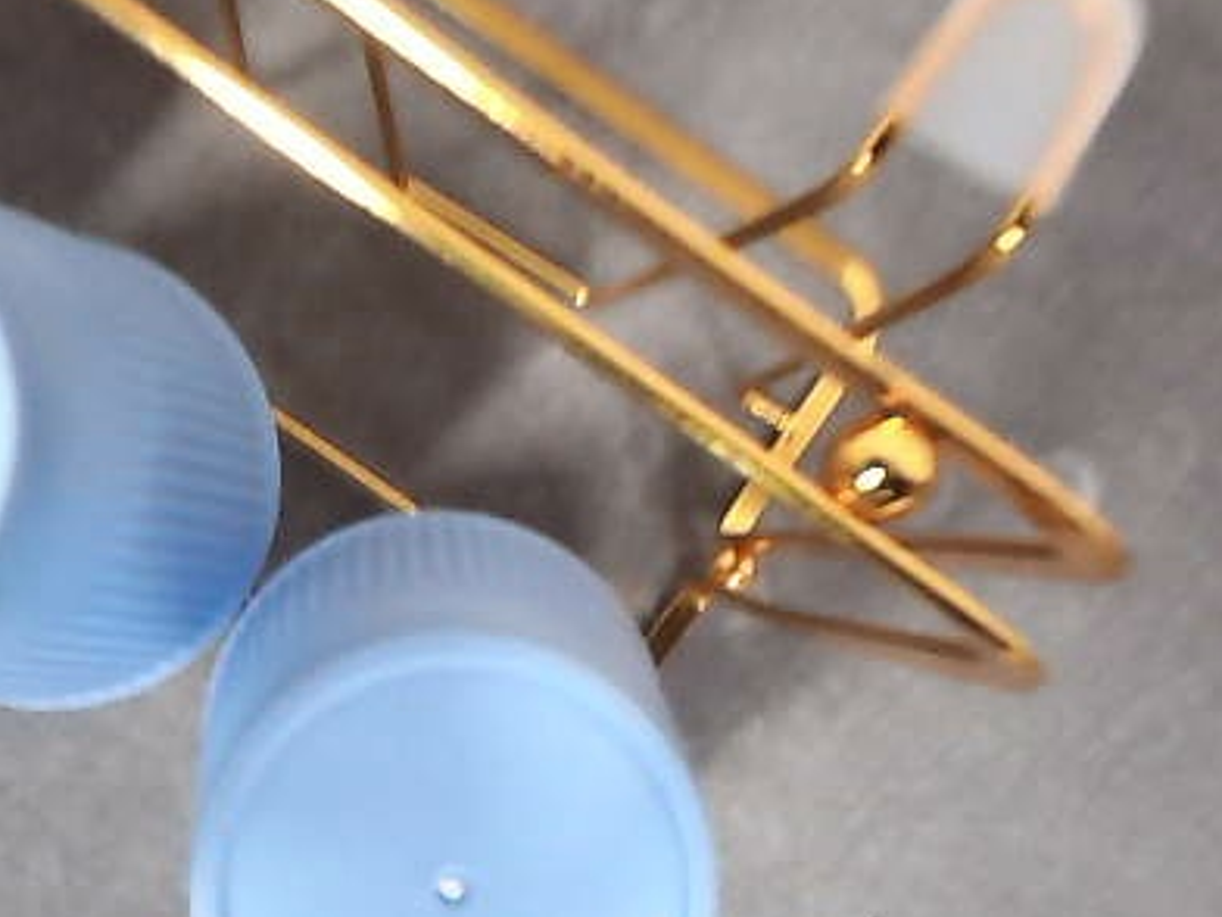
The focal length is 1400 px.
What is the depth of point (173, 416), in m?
0.188
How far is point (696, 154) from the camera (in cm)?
28.0
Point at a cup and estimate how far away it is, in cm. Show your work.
Position in the image: (456, 865)
Opposite edges: (197, 832), (706, 832)
Size in the image = 706 - 197 = 509 px
True size ≈ 5.4 cm
Depth = focal length · true size / size in the image = 1400 · 5.4 / 509 = 14.9 cm
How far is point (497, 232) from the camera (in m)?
0.284
